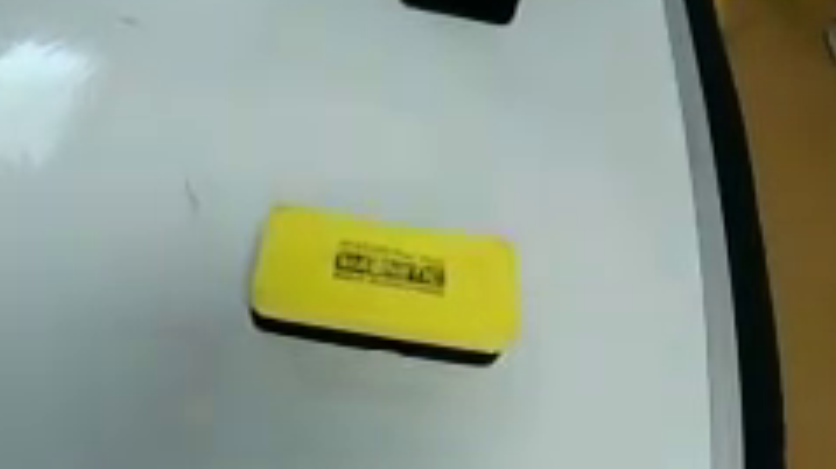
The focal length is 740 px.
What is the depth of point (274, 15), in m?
0.418
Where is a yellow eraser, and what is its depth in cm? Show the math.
Pixel: (348, 278)
Opposite edges: (255, 265), (514, 306)
Span in pixels = √((514 − 255)² + (306 − 265)²) = 262 px
True span ≈ 10.8 cm
Depth = focal length × true span / span in pixels = 740 × 10.8 / 262 = 30.5 cm
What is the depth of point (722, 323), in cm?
33.9
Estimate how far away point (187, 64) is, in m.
0.385
